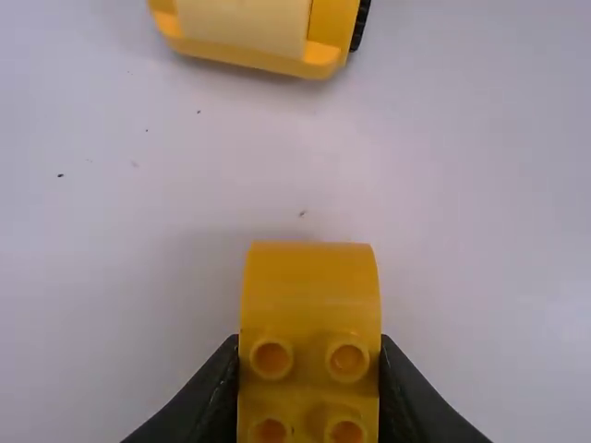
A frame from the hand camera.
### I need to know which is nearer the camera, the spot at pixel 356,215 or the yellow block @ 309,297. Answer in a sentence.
Of the yellow block @ 309,297 and the spot at pixel 356,215, the one nearer the lens is the yellow block @ 309,297.

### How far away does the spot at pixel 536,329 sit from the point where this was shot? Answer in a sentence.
From the viewpoint of this photo, the spot at pixel 536,329 is 11.5 centimetres away.

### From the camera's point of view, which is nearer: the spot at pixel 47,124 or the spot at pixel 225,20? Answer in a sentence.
For the spot at pixel 47,124 versus the spot at pixel 225,20, closer to the camera is the spot at pixel 225,20.

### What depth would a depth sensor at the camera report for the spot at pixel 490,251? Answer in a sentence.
The spot at pixel 490,251 lies at roughly 11.6 centimetres from the camera.

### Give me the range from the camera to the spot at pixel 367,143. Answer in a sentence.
The distance from the camera to the spot at pixel 367,143 is 11.6 centimetres.

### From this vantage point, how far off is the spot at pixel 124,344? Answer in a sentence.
The range from the camera to the spot at pixel 124,344 is 10.9 centimetres.

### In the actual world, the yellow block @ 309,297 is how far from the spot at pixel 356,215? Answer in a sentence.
Measured point to point, the yellow block @ 309,297 and the spot at pixel 356,215 are 4.1 centimetres apart.

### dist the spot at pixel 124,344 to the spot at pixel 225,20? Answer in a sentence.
The Euclidean distance from the spot at pixel 124,344 to the spot at pixel 225,20 measures 9.7 centimetres.

